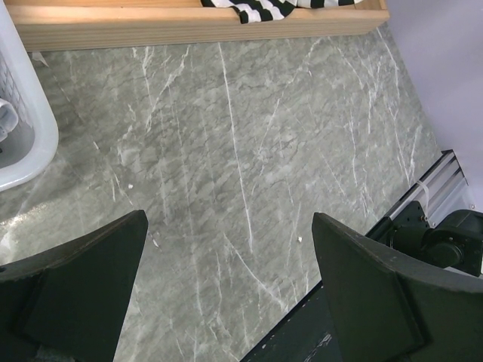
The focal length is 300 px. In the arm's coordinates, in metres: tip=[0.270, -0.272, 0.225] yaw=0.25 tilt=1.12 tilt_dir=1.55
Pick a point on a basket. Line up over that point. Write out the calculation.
Basket: at (29, 147)
Going straight down, the gripper lands at: (146, 225)
Error right in the image ≈ -0.105 m
Error up in the image ≈ 0.051 m
Image right, in the arm's axes = (cos(yaw), sin(yaw)) = (cos(0.25), sin(0.25)) = (0.969, 0.247)
Image up, in the arm's axes = (-sin(yaw), cos(yaw)) = (-0.247, 0.969)
Move = error right × image right + error up × image up = -0.105 × (0.969, 0.247) + 0.051 × (-0.247, 0.969) = (-0.114, 0.023) m
New position = tip + move = (0.270, -0.272) + (-0.114, 0.023) = (0.156, -0.249) m
Distance to move = √((-0.114)² + 0.023²) = 0.116 m
Lined up before moving (within 0.02 m)? 0.116 ≥ 0.02, so no
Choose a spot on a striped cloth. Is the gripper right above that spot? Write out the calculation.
Striped cloth: at (250, 10)
Going straight down, the gripper lands at: (146, 225)
Error right in the image ≈ 0.093 m
Error up in the image ≈ 0.259 m
Image right, in the arm's axes = (cos(yaw), sin(yaw)) = (cos(0.25), sin(0.25)) = (0.969, 0.247)
Image up, in the arm's axes = (-sin(yaw), cos(yaw)) = (-0.247, 0.969)
Move = error right × image right + error up × image up = 0.093 × (0.969, 0.247) + 0.259 × (-0.247, 0.969) = (0.026, 0.274) m
New position = tip + move = (0.270, -0.272) + (0.026, 0.274) = (0.296, 0.002) m
Distance to move = √(0.026² + 0.274²) = 0.275 m
Lined up (within 0.02 m)? 0.275 ≥ 0.02, so no
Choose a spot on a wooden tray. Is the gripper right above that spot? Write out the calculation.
Wooden tray: at (49, 24)
Going straight down, the gripper lands at: (146, 225)
Error right in the image ≈ -0.107 m
Error up in the image ≈ 0.175 m
Image right, in the arm's axes = (cos(yaw), sin(yaw)) = (cos(0.25), sin(0.25)) = (0.969, 0.247)
Image up, in the arm's axes = (-sin(yaw), cos(yaw)) = (-0.247, 0.969)
Move = error right × image right + error up × image up = -0.107 × (0.969, 0.247) + 0.175 × (-0.247, 0.969) = (-0.147, 0.143) m
New position = tip + move = (0.270, -0.272) + (-0.147, 0.143) = (0.123, -0.129) m
Distance to move = √((-0.147)² + 0.143²) = 0.205 m
Lined up (within 0.02 m)? 0.205 ≥ 0.02, so no
